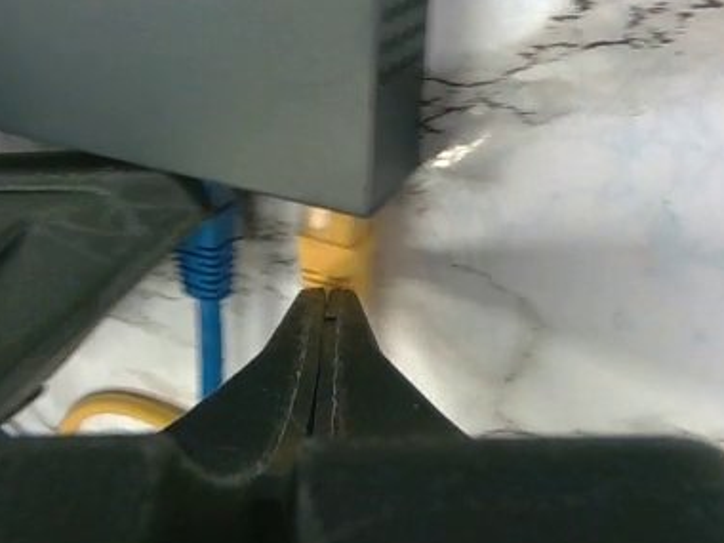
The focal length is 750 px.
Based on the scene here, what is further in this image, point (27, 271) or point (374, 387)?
point (27, 271)

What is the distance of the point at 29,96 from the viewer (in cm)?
14.7

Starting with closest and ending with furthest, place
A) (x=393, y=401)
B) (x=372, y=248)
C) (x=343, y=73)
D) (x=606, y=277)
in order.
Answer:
(x=393, y=401) → (x=343, y=73) → (x=606, y=277) → (x=372, y=248)

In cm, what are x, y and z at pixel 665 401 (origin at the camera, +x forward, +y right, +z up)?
(14.4, 5.8, -2.4)

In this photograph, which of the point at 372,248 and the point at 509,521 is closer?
the point at 509,521

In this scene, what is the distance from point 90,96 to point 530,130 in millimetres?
82

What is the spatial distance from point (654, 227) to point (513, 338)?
0.126 feet

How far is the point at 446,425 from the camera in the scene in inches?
3.28

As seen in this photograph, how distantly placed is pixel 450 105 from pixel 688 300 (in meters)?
0.055

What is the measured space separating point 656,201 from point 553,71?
1.11 inches

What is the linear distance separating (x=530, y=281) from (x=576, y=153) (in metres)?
0.028

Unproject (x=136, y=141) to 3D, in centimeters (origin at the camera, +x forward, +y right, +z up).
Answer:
(14.0, -4.3, 2.5)

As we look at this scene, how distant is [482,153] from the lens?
138mm

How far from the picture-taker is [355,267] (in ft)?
0.507

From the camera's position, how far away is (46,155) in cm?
15.4

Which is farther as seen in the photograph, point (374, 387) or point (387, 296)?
point (387, 296)

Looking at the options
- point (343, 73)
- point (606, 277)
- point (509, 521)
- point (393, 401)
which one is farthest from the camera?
point (606, 277)

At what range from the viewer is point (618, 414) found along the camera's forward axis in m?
0.151

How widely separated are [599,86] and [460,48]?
0.083 ft

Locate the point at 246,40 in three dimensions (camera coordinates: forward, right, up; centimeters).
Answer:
(11.8, -1.9, 3.7)

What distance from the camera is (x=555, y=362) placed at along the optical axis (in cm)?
15.2

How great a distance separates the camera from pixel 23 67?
14.4 cm

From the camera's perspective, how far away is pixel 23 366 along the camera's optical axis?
152mm
